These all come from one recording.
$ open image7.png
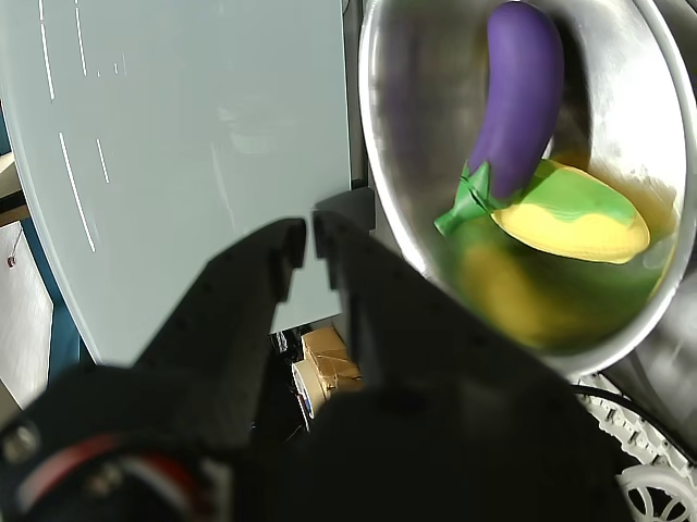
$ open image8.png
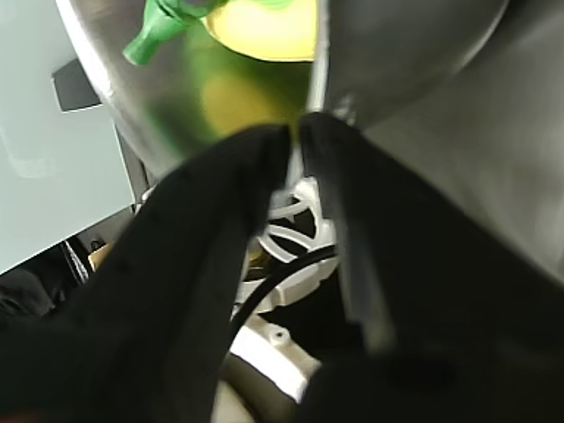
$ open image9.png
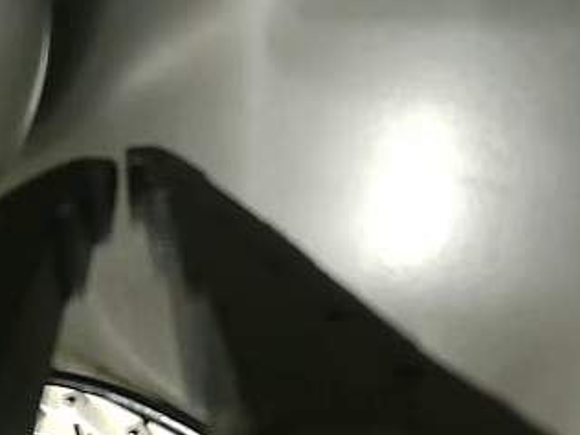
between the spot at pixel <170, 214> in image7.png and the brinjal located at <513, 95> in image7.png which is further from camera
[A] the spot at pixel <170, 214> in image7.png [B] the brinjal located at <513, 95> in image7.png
[A]
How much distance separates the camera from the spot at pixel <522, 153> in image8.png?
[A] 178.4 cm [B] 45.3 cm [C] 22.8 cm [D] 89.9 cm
[C]
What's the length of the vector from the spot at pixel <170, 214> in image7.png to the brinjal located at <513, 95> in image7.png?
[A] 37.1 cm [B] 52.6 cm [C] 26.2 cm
[A]
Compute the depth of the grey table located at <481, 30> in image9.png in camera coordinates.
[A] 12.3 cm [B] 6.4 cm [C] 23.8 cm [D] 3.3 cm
[A]
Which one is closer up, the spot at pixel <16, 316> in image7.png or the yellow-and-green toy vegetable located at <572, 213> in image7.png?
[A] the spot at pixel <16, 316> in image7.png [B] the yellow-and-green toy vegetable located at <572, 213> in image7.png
[B]
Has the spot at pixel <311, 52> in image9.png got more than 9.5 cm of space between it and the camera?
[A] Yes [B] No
[A]
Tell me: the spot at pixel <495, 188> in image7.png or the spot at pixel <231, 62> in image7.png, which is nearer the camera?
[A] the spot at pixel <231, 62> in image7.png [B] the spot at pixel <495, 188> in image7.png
[B]
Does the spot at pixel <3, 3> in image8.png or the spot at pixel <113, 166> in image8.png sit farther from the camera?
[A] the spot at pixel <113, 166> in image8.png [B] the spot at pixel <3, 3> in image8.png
[A]
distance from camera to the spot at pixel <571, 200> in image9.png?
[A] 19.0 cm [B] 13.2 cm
[B]
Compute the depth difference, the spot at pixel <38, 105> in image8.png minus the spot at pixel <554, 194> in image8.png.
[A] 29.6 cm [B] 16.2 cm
[A]
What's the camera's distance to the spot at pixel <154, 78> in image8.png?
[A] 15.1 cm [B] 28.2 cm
[B]
